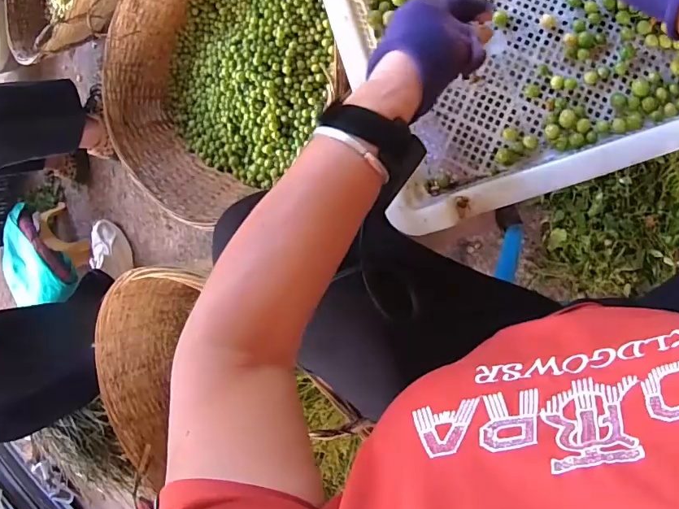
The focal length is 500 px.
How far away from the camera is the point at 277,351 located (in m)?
0.325

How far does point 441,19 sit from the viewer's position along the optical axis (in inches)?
13.58

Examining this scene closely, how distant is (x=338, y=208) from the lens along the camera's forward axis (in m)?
0.338

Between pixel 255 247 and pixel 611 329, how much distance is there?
0.222 metres

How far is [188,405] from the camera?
272 millimetres

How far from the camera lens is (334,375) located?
1.618 feet

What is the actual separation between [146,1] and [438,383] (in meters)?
0.938

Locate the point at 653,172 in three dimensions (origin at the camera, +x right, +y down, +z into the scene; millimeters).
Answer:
(471, -117, 638)

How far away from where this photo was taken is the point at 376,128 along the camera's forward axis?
0.340m

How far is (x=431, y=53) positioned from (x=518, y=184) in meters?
0.150

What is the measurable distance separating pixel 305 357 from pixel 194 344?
20.9cm

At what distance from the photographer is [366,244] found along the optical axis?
0.436m

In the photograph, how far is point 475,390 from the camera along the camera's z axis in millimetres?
247

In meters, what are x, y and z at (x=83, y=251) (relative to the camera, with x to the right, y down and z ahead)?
(-0.722, 0.014, 1.266)

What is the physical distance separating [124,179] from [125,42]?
1.273ft

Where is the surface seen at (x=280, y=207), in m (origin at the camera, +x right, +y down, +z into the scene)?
(-0.039, -0.030, 0.325)

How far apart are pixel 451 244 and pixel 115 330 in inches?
23.92

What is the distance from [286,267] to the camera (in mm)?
322
